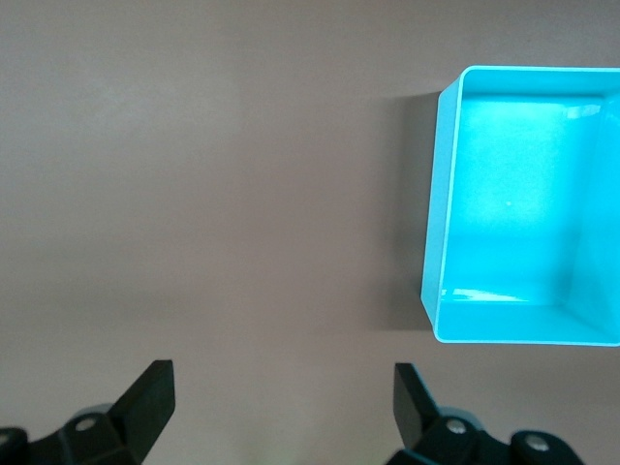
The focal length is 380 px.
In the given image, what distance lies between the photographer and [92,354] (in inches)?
22.32

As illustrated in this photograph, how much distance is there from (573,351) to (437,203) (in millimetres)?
328

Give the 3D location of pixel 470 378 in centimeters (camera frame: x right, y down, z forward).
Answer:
(23.9, 21.8, 56.3)

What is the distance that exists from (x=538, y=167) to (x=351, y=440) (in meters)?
0.493

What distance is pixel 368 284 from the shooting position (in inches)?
21.02

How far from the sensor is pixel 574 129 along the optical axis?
0.491 m

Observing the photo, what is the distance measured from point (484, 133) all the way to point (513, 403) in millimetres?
410

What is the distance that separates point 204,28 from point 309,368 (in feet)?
1.602

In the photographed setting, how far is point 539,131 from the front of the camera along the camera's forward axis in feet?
1.616

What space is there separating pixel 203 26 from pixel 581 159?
523mm

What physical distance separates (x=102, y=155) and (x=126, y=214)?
8.4 cm

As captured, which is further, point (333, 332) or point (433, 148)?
point (333, 332)

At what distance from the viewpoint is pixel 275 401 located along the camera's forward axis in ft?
1.901

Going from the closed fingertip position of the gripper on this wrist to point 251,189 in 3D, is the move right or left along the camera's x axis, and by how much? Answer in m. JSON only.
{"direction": "left", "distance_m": 0.071}

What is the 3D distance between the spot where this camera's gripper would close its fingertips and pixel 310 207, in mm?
359

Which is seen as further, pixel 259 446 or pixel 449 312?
pixel 259 446

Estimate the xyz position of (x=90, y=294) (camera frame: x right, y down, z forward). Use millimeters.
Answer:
(-325, 88, 545)

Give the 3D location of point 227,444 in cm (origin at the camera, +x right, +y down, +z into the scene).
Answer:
(-13.7, 33.8, 59.8)

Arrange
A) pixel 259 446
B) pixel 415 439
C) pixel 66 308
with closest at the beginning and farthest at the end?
pixel 415 439
pixel 66 308
pixel 259 446

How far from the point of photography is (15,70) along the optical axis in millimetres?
478

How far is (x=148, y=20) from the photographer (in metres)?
0.463

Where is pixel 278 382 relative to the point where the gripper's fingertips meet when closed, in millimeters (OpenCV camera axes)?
(-41, 167, 408)

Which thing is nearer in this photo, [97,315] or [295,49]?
[295,49]

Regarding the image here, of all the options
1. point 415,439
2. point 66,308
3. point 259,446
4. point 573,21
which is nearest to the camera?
point 415,439

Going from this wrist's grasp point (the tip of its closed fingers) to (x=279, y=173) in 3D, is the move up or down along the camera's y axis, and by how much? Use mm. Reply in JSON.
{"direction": "up", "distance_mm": 140}

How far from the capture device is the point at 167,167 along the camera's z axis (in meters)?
0.501

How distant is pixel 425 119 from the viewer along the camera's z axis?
1.585 feet
